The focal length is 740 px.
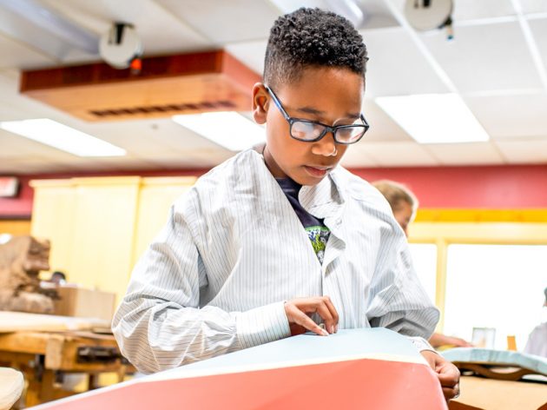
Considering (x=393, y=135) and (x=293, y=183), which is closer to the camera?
(x=293, y=183)

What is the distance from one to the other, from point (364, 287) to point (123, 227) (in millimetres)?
7410

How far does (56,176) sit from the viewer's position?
31.6 ft

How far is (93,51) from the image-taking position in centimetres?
490

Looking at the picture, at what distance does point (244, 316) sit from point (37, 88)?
4.80 meters

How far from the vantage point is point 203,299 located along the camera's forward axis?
40.9 inches

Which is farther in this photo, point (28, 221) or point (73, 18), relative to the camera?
point (28, 221)

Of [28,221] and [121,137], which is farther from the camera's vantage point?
[28,221]

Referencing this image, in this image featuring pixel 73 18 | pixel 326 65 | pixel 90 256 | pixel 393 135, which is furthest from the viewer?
pixel 90 256

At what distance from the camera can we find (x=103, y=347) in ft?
9.91

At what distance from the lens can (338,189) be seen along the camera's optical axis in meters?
1.09

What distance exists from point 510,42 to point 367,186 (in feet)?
11.1

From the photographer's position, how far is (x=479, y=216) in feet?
24.5

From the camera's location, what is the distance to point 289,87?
97 centimetres

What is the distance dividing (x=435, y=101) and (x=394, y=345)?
489 centimetres

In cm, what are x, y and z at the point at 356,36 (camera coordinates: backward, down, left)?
(-100, -23, -11)

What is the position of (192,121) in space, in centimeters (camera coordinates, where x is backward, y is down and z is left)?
(-645, -73, 71)

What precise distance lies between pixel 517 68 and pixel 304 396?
4.42 metres

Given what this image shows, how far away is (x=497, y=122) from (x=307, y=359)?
5533 mm

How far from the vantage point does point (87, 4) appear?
4.18 meters

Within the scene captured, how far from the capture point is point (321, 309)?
870 millimetres

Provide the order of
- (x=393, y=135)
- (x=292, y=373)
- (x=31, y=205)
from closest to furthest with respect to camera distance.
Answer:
(x=292, y=373)
(x=393, y=135)
(x=31, y=205)

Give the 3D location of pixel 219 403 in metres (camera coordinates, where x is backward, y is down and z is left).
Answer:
(-0.53, 0.14, 0.04)
